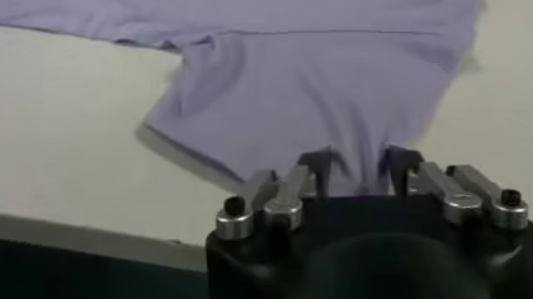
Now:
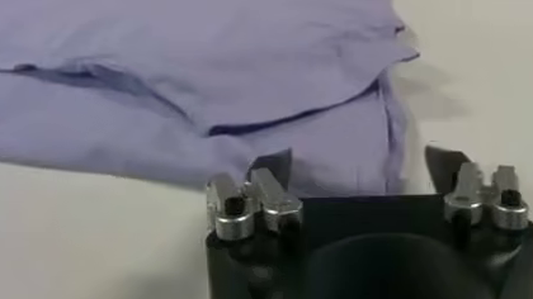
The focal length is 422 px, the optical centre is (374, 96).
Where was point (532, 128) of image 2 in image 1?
out of view
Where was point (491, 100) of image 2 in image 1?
[511, 13]
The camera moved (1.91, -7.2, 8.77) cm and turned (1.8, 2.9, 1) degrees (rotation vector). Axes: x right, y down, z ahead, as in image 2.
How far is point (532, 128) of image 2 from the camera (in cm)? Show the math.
In image 1: out of view, so can't triangulate
Depth by eye ≈ 30.2 cm
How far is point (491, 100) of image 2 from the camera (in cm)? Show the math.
In image 1: (511, 13)
Lens distortion: small
Corrected for the turn = (511, 13) rotated by (-1.8, -2.9, -1) degrees = (486, 26)
Disparity in y = 26 − 100 = -74 px
Pixels from centre = 26 − 96 = -70 px
Depth = (focal length × move down − pixels from centre × move ahead) / disparity = (422 × (-7.2) − (-70) × 8.77) / (-74) = (-3038.4 − (-613.9)) / (-74) = -2424.5 / (-74) = 32.8 cm
